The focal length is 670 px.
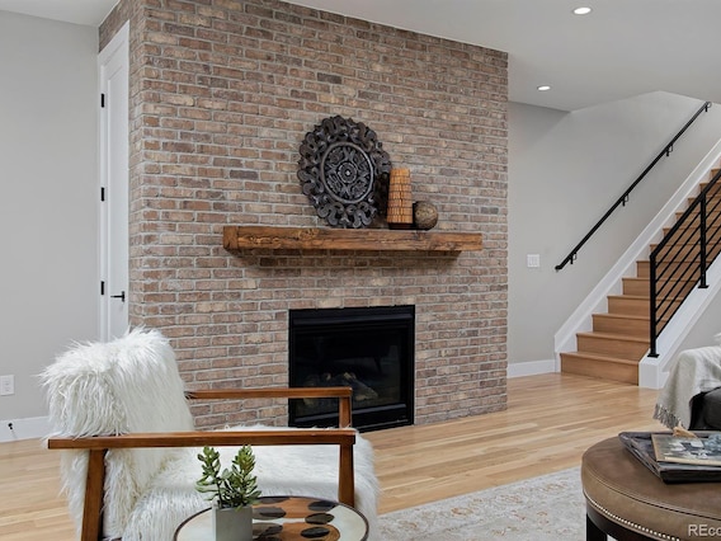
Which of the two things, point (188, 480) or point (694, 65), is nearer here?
point (188, 480)

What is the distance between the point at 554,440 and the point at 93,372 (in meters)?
3.05

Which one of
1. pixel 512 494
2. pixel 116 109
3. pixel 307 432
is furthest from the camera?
pixel 116 109

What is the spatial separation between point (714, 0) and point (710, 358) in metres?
2.18

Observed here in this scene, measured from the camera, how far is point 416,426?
456 cm

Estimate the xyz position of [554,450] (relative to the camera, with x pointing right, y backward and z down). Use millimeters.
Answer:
(1149, -3948, 1065)

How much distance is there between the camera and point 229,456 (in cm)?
231

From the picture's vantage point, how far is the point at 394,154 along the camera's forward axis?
14.7 feet

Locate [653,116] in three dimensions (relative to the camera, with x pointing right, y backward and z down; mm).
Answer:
(3336, -7582, -1758)

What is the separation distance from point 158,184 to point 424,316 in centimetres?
201

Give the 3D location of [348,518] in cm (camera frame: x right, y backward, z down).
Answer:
(-3, -168, 62)

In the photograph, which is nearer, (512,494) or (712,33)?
(512,494)

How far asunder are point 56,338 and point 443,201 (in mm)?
2769

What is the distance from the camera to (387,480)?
3370 millimetres

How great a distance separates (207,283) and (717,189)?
6143 millimetres

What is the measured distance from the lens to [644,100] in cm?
748

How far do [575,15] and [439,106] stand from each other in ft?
3.42

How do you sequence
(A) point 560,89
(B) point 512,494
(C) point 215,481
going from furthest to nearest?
(A) point 560,89
(B) point 512,494
(C) point 215,481

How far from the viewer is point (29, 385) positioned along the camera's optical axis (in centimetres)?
428

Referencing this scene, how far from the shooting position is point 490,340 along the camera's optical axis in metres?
4.99

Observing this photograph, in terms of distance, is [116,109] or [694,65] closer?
[116,109]

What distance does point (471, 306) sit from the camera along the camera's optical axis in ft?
16.0

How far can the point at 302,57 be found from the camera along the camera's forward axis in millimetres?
4119
